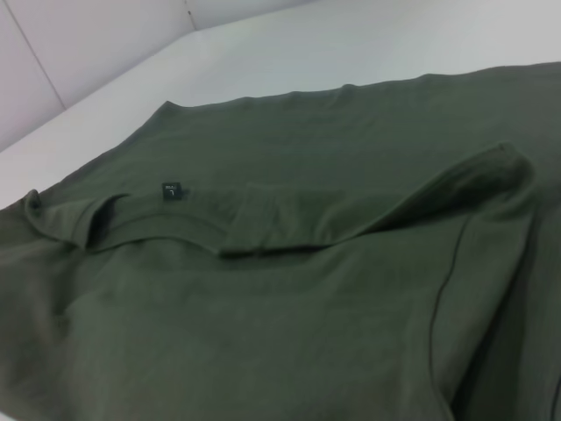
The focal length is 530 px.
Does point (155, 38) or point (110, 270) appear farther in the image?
point (155, 38)

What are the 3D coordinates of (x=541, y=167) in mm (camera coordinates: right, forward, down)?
(157, 330, -28)

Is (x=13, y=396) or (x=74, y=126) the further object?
(x=74, y=126)

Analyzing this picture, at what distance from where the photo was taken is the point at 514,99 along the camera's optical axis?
42.1 cm

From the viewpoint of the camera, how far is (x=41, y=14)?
918 mm

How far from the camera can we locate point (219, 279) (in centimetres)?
34.0

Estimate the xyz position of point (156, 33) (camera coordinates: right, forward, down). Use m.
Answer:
(-0.272, 1.127, -0.377)

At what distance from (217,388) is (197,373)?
0.019 metres

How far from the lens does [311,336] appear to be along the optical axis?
267 millimetres

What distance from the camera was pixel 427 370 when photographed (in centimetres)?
22.3

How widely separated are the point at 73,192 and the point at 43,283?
0.594 ft

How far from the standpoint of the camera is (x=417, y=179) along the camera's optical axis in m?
0.367

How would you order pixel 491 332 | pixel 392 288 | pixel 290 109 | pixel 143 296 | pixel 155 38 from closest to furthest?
1. pixel 491 332
2. pixel 392 288
3. pixel 143 296
4. pixel 290 109
5. pixel 155 38

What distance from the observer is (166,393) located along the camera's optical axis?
0.268 meters

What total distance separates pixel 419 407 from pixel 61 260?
0.335m

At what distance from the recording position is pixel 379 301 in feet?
0.885

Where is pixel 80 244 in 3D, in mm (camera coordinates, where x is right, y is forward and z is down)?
(-171, 446, 26)

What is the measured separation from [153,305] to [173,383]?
7.7 cm

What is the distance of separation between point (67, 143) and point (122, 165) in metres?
0.214

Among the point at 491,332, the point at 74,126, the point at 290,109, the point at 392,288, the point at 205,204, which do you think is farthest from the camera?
the point at 74,126

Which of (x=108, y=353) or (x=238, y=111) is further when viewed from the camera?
(x=238, y=111)

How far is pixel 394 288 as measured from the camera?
27.4cm

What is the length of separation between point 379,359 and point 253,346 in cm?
6.9
